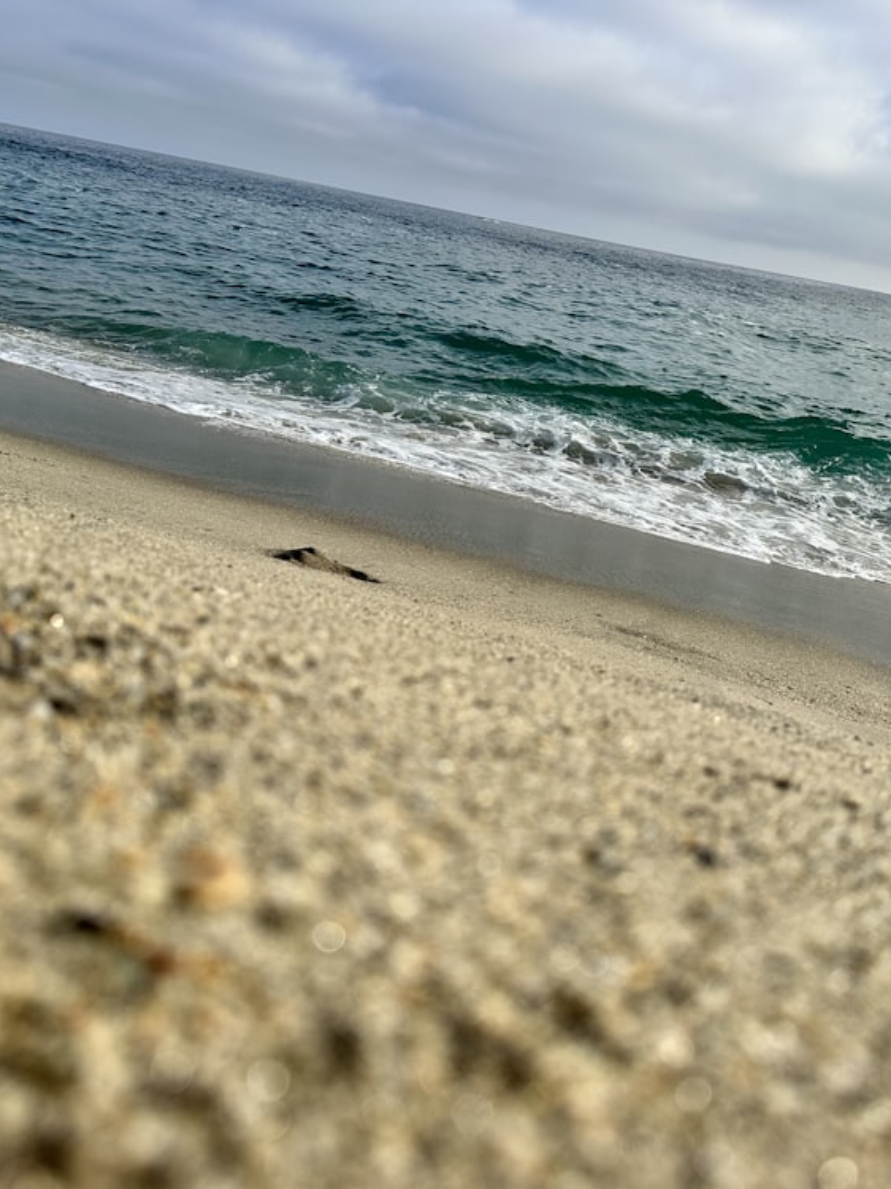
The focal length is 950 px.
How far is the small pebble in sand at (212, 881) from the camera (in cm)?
145.6
